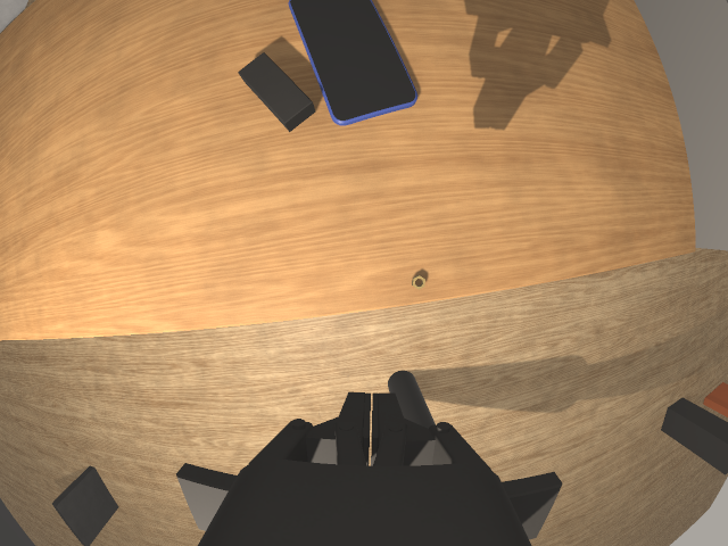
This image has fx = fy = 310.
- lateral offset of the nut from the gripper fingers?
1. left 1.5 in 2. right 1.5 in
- 2
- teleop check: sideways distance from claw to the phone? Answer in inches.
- Left 0.6 in
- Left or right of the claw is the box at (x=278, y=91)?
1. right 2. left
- 2
